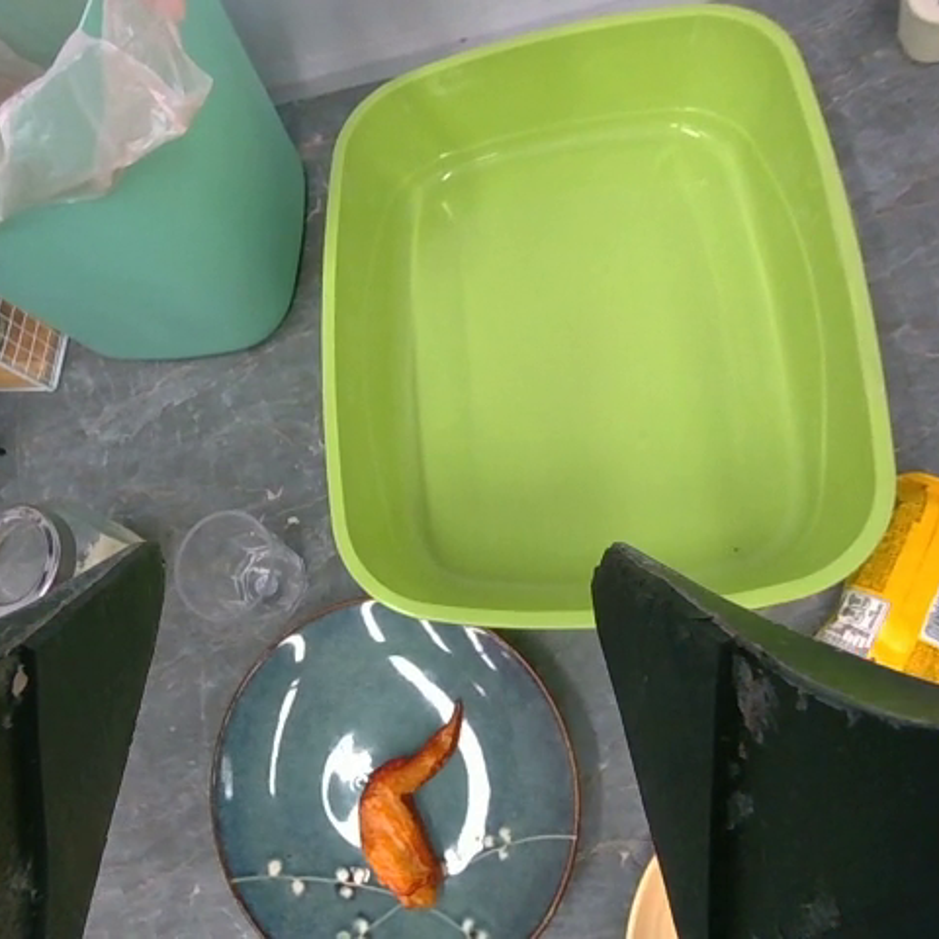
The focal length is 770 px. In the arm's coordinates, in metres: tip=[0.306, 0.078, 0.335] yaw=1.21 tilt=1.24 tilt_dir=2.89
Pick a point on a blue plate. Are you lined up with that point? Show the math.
Blue plate: at (347, 695)
Where the gripper would land if it went straight down: (547, 677)
Offset right in the picture ≈ -0.118 m
Offset up in the picture ≈ -0.007 m
Picture right, in the arm's axes = (cos(yaw), sin(yaw)) = (cos(1.21), sin(1.21)) = (0.353, 0.936)
Picture up, in the arm's axes = (-sin(yaw), cos(yaw)) = (-0.936, 0.353)
Move = offset right × picture right + offset up × picture up = -0.118 × (0.353, 0.936) + (-0.007) × (-0.936, 0.353) = (-0.035, -0.113) m
New position = tip + move = (0.306, 0.078) + (-0.035, -0.113) = (0.271, -0.035) m
Length of the move = √((-0.035)² + (-0.113)²) = 0.118 m
Lined up (within 0.02 m)? 0.118 ≥ 0.02, so no
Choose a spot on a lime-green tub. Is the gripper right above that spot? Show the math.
Lime-green tub: at (599, 337)
Where the gripper would land if it went straight down: (547, 677)
Offset right in the picture ≈ 0.052 m
Offset up in the picture ≈ 0.206 m
Picture right, in the arm's axes = (cos(yaw), sin(yaw)) = (cos(1.21), sin(1.21)) = (0.353, 0.936)
Picture up, in the arm's axes = (-sin(yaw), cos(yaw)) = (-0.936, 0.353)
Move = offset right × picture right + offset up × picture up = 0.052 × (0.353, 0.936) + 0.206 × (-0.936, 0.353) = (-0.174, 0.121) m
New position = tip + move = (0.306, 0.078) + (-0.174, 0.121) = (0.132, 0.199) m
Length of the move = √((-0.174)² + 0.121²) = 0.212 m
Lined up (within 0.02 m)? 0.212 ≥ 0.02, so no
